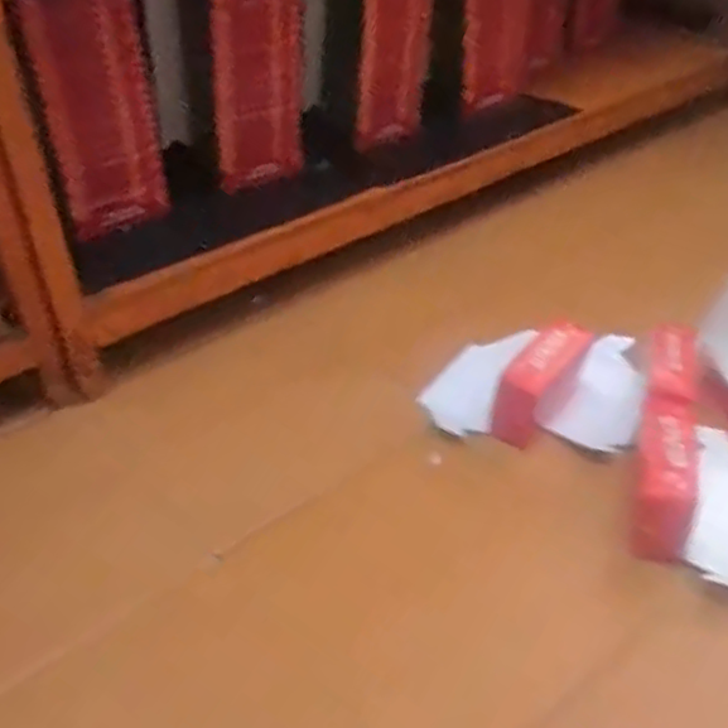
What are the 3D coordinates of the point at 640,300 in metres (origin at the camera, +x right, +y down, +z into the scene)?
(0.493, -0.113, 1.386)

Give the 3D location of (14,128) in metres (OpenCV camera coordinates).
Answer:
(-0.414, -0.279, 0.910)

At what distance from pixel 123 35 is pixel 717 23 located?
1670 millimetres

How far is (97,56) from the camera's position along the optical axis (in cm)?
113.7

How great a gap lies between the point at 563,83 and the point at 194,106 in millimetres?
989

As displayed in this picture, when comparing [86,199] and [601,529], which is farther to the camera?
[86,199]

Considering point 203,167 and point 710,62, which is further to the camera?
point 710,62

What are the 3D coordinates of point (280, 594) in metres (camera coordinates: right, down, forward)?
(-0.104, 0.289, 0.975)

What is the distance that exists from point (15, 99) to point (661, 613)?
96.3 cm

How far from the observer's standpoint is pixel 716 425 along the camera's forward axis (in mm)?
1093

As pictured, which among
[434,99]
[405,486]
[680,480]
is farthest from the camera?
[434,99]

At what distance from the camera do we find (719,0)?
2049 mm

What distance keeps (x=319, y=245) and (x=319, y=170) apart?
0.222 meters

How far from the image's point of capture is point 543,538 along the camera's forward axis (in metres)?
0.979

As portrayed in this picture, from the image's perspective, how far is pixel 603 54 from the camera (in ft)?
6.543

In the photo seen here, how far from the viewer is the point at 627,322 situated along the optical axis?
4.418 feet

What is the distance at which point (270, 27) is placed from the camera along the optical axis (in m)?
1.283

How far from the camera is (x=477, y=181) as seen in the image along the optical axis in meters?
1.591

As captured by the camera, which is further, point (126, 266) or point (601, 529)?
point (126, 266)

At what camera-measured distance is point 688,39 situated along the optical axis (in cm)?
209.2

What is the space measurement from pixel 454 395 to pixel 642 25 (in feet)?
4.780

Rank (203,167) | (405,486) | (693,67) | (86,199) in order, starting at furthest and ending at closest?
(693,67), (203,167), (86,199), (405,486)

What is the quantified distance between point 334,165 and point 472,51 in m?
0.382
